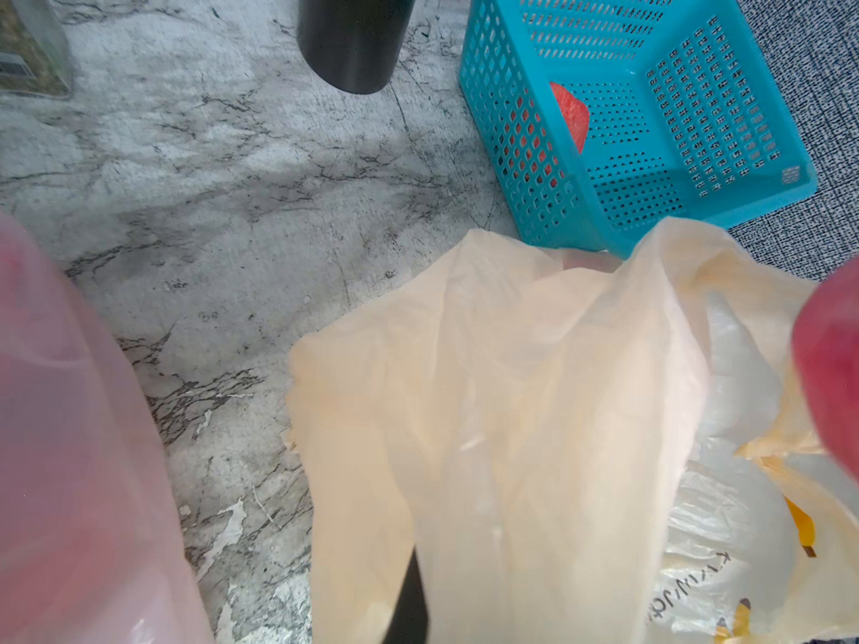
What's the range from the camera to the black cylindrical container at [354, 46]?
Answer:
about 10.0 inches
